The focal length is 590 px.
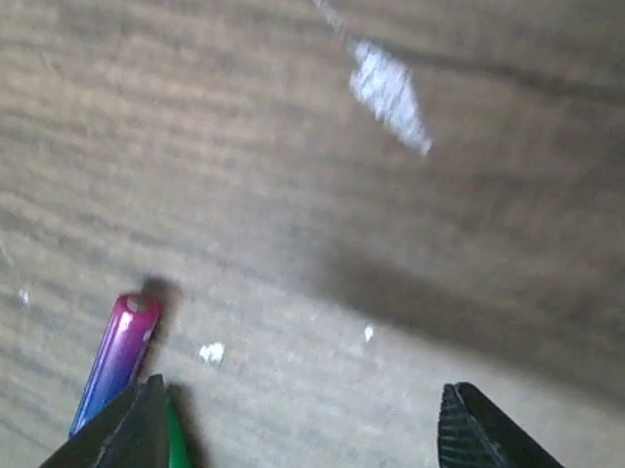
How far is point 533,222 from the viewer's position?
10.8 cm

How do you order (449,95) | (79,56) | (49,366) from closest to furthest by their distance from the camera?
(449,95), (79,56), (49,366)

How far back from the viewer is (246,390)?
0.14 m

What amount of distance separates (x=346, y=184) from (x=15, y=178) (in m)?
0.09

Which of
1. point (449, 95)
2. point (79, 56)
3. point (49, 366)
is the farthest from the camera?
point (49, 366)

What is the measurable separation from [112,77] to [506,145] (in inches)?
3.52

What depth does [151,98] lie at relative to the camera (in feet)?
0.43

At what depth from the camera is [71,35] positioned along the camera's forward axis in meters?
0.14

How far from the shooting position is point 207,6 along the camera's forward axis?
12.3cm

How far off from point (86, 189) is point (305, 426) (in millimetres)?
77

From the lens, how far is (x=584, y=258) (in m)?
0.11

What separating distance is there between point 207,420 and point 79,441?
0.07 metres

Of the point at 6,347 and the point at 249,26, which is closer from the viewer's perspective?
the point at 249,26

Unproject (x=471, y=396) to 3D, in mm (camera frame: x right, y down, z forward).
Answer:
(23, 23, 85)

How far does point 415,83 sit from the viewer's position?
0.11m

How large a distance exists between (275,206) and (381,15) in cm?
4.4

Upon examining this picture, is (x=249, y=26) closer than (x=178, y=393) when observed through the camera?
Yes

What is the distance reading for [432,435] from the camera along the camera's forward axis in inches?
4.86

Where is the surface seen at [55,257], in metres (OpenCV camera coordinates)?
(-0.066, 0.006, 0.152)

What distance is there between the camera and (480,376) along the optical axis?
117 mm

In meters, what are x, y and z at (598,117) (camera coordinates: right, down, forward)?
(0.050, -0.020, 0.101)

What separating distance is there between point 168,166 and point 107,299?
0.128ft

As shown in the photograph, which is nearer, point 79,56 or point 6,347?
point 79,56
